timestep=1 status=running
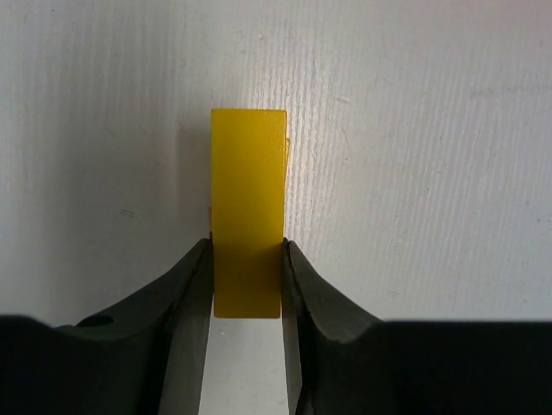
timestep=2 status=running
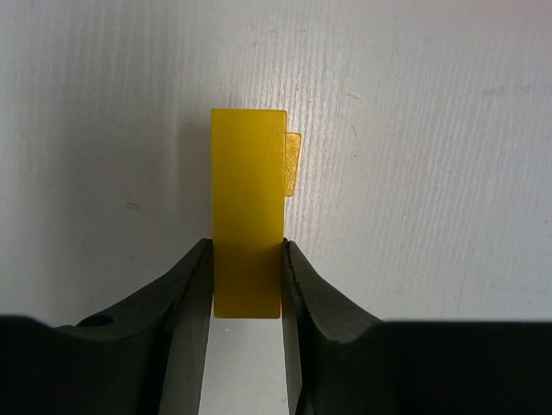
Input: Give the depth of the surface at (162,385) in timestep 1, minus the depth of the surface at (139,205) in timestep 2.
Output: -120 mm
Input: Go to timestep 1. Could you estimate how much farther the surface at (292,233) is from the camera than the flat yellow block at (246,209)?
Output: approx. 77 mm
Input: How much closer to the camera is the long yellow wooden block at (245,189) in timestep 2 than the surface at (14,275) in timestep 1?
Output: 56 mm
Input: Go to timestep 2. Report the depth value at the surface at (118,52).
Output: approx. 176 mm
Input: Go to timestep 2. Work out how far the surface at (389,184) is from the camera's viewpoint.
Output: approx. 211 mm
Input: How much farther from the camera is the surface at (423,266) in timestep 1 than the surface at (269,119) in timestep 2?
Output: 98 mm
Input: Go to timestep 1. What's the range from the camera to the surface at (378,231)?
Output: approx. 218 mm
